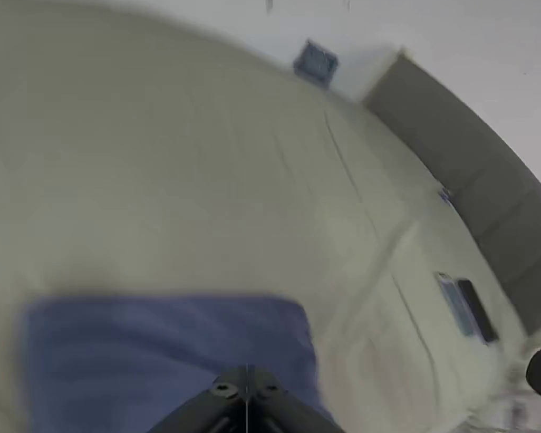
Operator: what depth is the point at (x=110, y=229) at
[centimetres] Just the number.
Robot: 29.1
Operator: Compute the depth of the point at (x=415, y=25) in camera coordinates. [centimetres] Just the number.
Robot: 109.9
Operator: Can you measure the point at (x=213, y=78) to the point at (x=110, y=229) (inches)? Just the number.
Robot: 24.0
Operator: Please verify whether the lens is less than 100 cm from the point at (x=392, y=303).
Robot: yes
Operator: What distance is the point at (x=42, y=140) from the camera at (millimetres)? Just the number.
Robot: 318
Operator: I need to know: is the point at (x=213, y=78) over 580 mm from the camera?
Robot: yes
